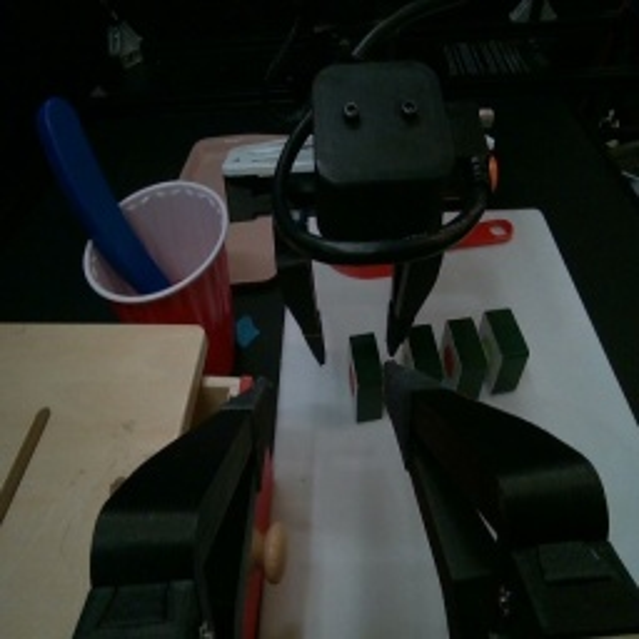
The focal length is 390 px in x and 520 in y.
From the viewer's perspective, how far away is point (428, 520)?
112mm

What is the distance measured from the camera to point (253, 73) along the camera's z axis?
63.8 cm

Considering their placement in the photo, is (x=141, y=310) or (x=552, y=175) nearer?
(x=141, y=310)

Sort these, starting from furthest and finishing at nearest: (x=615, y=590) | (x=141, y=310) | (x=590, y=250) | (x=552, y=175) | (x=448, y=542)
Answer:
(x=552, y=175), (x=590, y=250), (x=141, y=310), (x=448, y=542), (x=615, y=590)

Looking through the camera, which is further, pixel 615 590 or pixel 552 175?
pixel 552 175

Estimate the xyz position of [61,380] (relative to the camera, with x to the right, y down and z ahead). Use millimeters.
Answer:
(-135, 21, 198)

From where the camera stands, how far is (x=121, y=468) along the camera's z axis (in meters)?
0.170

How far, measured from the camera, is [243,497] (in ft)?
0.373

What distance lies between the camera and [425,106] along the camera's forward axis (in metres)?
0.164

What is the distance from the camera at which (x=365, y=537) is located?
0.809ft

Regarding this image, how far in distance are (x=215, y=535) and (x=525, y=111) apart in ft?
1.907

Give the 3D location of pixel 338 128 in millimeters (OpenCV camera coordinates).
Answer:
(8, -63, 163)

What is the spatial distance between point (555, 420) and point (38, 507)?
31.4cm

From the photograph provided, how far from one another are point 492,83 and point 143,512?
0.623 m

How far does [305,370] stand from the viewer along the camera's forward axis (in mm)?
318

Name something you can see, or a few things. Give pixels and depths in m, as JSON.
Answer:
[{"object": "red cup", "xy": [156, 250], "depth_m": 0.305}, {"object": "blue knife", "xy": [76, 163], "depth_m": 0.243}]

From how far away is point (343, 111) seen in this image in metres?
0.164

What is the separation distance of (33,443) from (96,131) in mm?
524
